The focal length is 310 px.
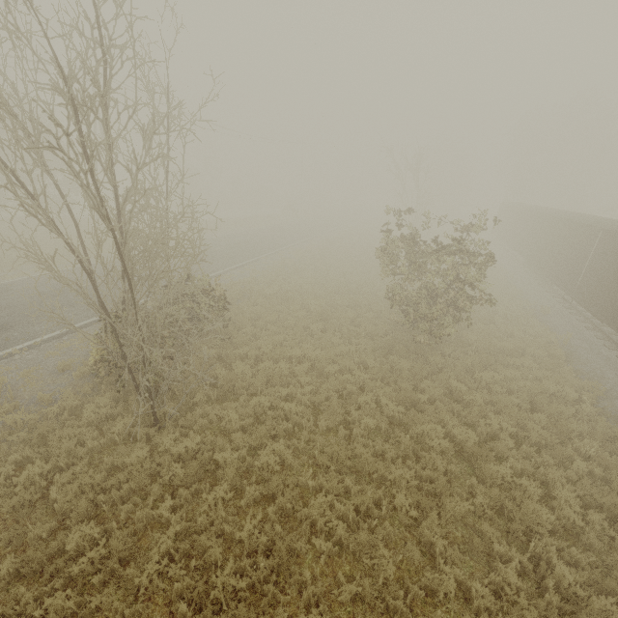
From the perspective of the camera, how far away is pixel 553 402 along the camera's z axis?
10547 mm

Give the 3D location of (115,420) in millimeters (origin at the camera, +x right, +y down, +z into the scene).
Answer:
(-4937, 2844, 7879)

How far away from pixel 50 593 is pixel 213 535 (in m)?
2.61

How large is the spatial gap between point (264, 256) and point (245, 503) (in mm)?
19986

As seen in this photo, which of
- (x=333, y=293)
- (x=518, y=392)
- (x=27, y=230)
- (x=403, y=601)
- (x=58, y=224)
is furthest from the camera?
(x=58, y=224)

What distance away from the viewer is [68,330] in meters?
12.0

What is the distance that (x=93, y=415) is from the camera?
7953 mm

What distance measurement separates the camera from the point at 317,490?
22.9 ft

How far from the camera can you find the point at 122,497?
6391 millimetres

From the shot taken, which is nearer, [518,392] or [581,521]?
[581,521]

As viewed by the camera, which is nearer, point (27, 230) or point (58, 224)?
point (27, 230)

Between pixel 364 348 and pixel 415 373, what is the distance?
2.45 metres

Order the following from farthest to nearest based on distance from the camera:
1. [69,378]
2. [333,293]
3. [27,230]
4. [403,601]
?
1. [27,230]
2. [333,293]
3. [69,378]
4. [403,601]

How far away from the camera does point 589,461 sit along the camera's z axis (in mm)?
8492

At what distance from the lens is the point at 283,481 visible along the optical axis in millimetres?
6746

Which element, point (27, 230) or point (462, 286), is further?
point (27, 230)

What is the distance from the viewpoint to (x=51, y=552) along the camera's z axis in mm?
5488

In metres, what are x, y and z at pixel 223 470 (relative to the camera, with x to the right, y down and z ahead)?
(-1.99, 3.77, 7.20)

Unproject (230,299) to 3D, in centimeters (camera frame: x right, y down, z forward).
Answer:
(-407, -47, 1599)

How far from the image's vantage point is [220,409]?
8547 mm

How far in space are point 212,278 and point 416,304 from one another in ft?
40.6

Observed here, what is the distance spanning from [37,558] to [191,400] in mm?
4293
